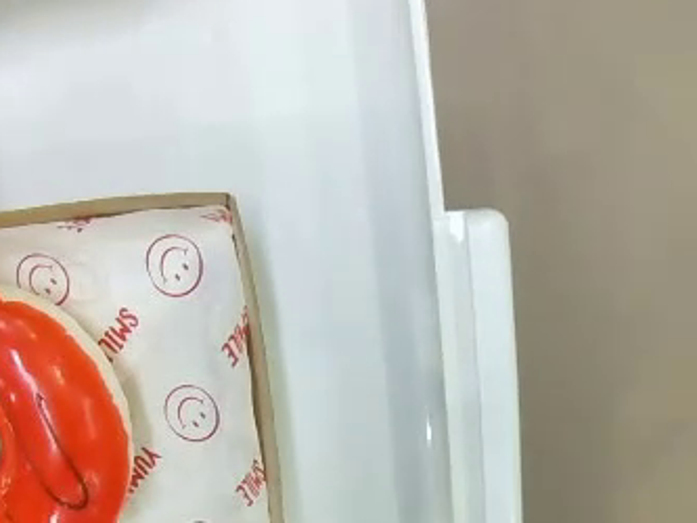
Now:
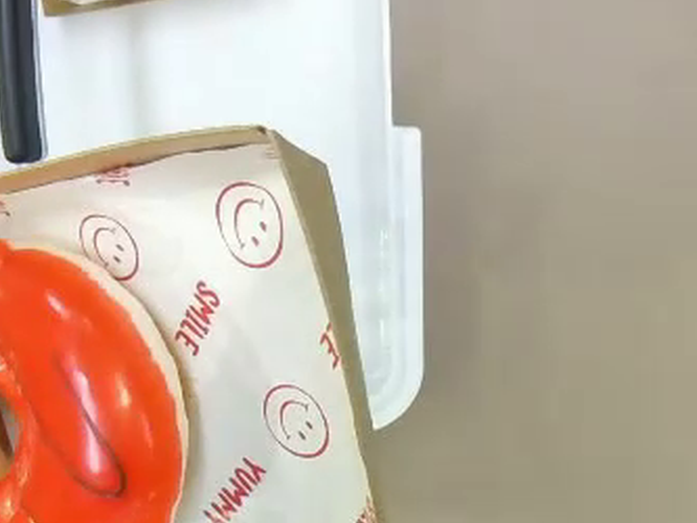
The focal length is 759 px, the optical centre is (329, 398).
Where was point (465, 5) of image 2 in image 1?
out of view
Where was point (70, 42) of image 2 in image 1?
out of view
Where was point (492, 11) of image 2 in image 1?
out of view
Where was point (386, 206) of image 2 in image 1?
[442, 368]
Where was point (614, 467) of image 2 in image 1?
out of view
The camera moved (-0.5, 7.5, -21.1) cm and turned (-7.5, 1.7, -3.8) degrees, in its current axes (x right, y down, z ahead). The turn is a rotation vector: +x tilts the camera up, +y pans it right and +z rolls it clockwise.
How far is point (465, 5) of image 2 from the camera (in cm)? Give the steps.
In image 1: out of view, so can't triangulate
Estimated depth ≈ 38.1 cm
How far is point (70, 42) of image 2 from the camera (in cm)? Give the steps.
In image 1: out of view, so can't triangulate
Estimated depth ≈ 40.3 cm
